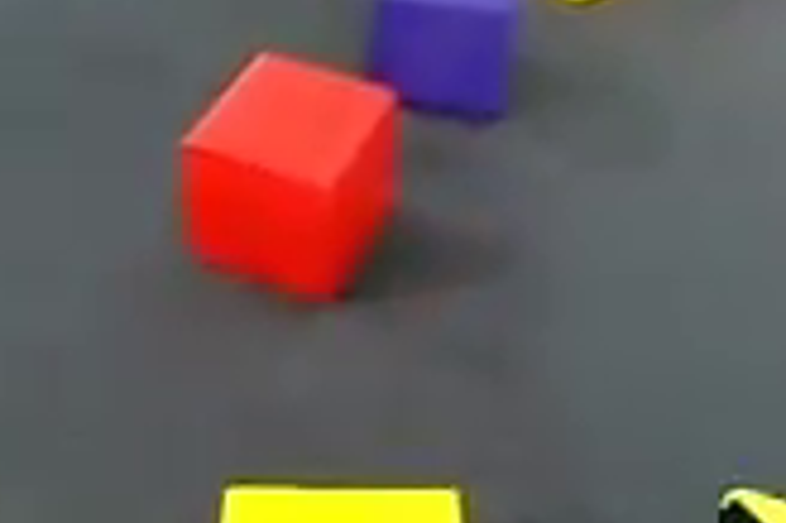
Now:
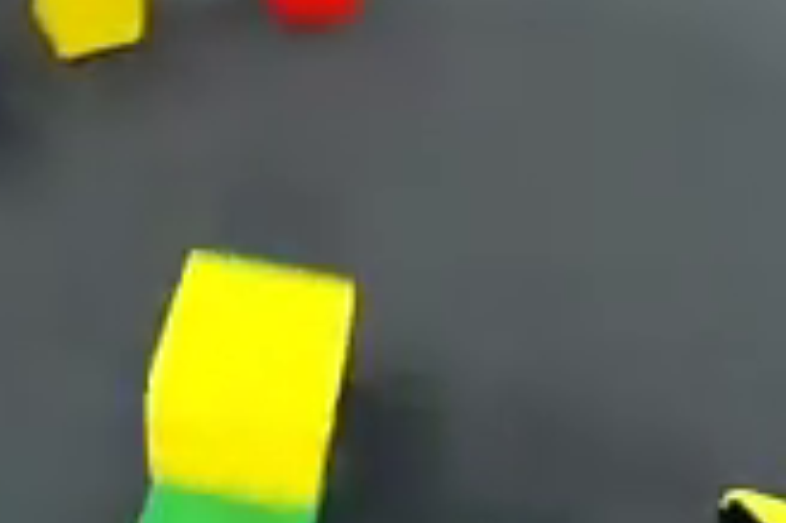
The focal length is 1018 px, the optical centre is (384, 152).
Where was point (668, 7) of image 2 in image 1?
out of view
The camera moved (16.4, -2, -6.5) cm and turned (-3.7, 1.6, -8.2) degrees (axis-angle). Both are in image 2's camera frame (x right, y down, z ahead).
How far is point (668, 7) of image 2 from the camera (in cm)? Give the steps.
In image 1: out of view, so can't triangulate
Estimated depth ~ 41.9 cm
